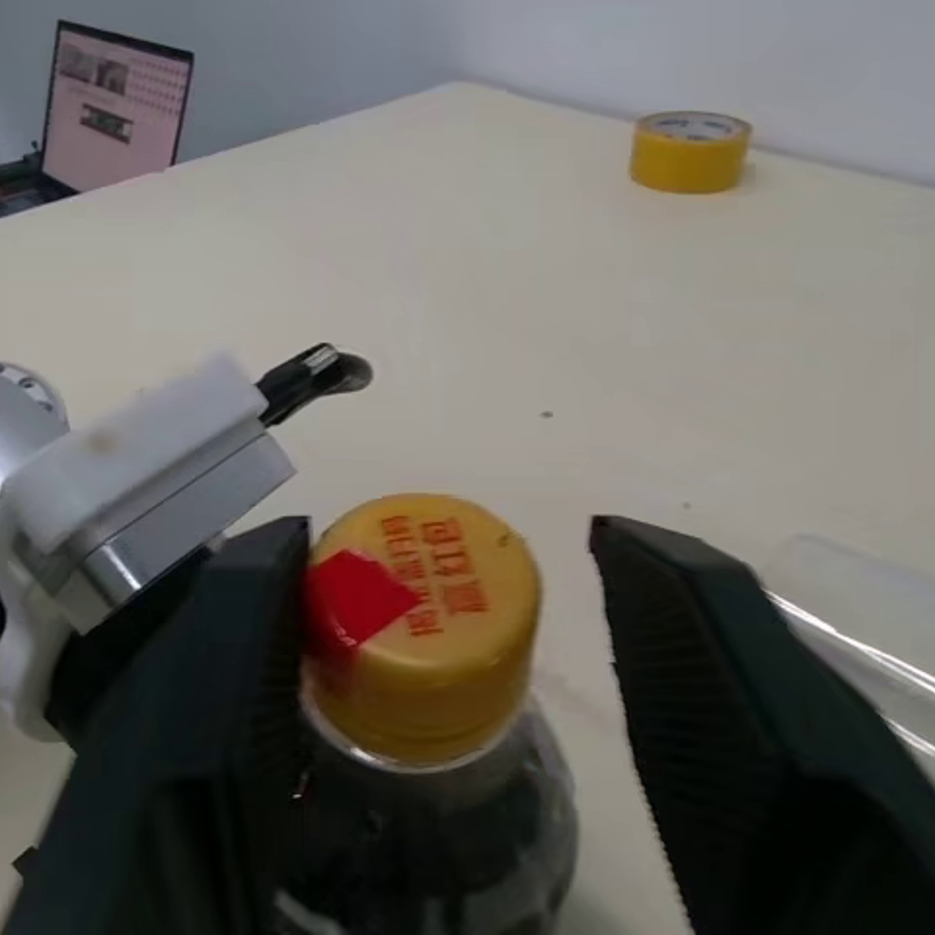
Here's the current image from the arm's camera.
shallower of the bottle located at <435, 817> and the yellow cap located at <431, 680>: The yellow cap.
